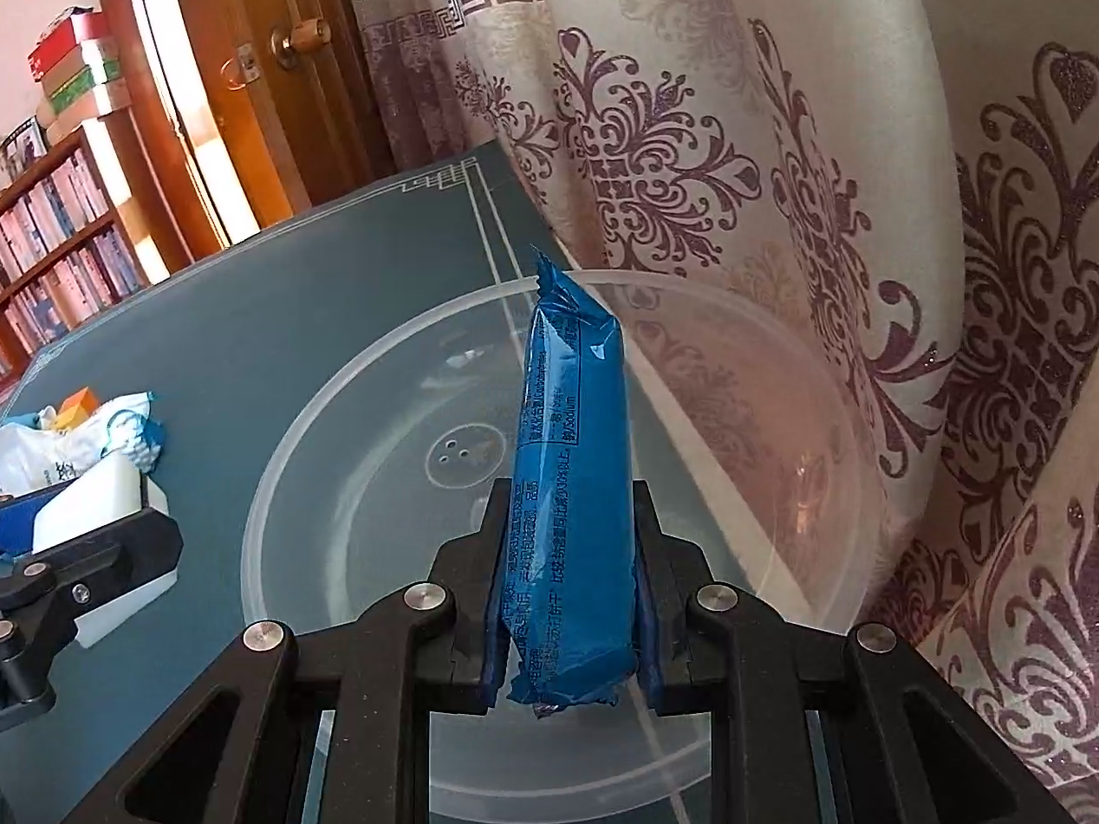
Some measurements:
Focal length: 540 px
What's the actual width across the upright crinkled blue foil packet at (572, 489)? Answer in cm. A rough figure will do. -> 2 cm
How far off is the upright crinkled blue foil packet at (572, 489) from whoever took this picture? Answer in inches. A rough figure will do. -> 4 in
